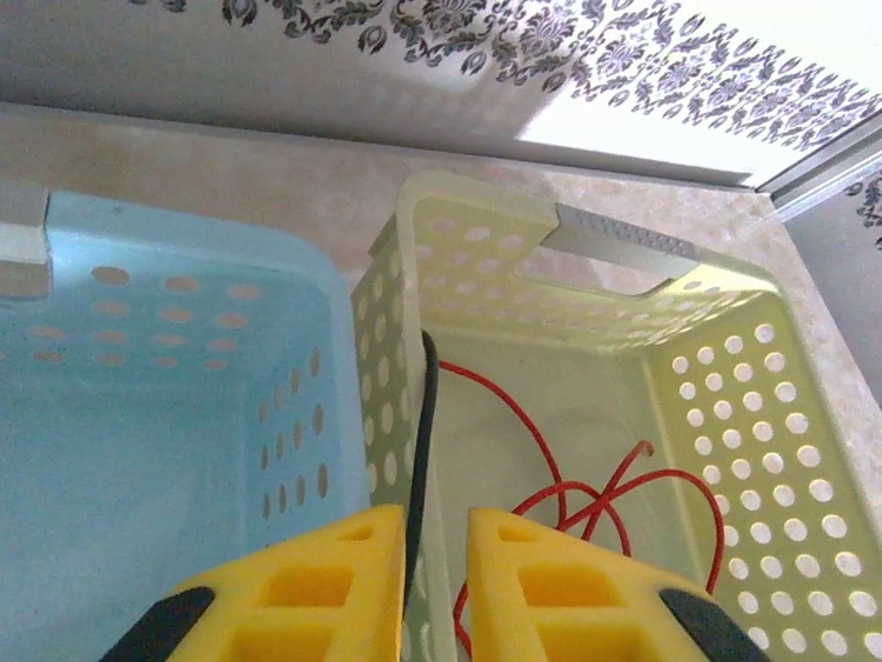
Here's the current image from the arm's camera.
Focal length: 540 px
Which side edge of the image, left or right, would the blue basket at pixel (166, 290) reach if pushed sideways along the longest route out? Right
If the blue basket at pixel (166, 290) were nudged toward the picture's centre line, which way would it travel, right or left? Right
